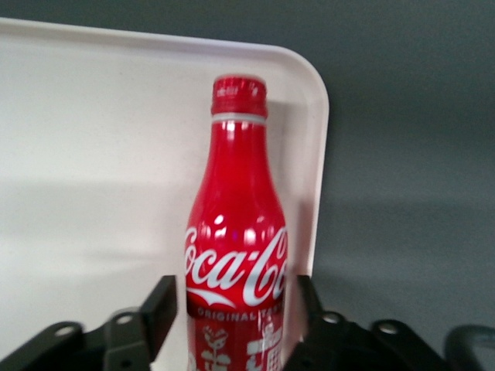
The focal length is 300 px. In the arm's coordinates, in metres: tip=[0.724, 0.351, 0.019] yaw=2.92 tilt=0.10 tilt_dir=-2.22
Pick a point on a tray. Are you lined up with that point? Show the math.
Tray: at (105, 107)
Where the gripper would land: (232, 288)
Error right in the image ≈ -0.075 m
Error up in the image ≈ 0.101 m
Image right, in the arm's axes = (cos(yaw), sin(yaw)) = (cos(2.92), sin(2.92)) = (-0.976, 0.220)
Image up, in the arm's axes = (-sin(yaw), cos(yaw)) = (-0.220, -0.976)
Move = error right × image right + error up × image up = -0.075 × (-0.976, 0.220) + 0.101 × (-0.220, -0.976) = (0.051, -0.115) m
Target = tip + move = (0.724, 0.351) + (0.051, -0.115) = (0.775, 0.236) m
Distance to move = √(0.051² + (-0.115)²) = 0.126 m
Lined up (within 0.02 m)? 0.126 ≥ 0.02, so no
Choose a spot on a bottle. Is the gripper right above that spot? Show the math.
Bottle: at (236, 235)
Where the gripper would land: (232, 288)
Error right in the image ≈ 0.004 m
Error up in the image ≈ 0.033 m
Image right, in the arm's axes = (cos(yaw), sin(yaw)) = (cos(2.92), sin(2.92)) = (-0.976, 0.220)
Image up, in the arm's axes = (-sin(yaw), cos(yaw)) = (-0.220, -0.976)
Move = error right × image right + error up × image up = 0.004 × (-0.976, 0.220) + 0.033 × (-0.220, -0.976) = (-0.011, -0.031) m
Target = tip + move = (0.724, 0.351) + (-0.011, -0.031) = (0.713, 0.320) m
Distance to move = √((-0.011)² + (-0.031)²) = 0.033 m
Lined up (within 0.02 m)? 0.033 ≥ 0.02, so no
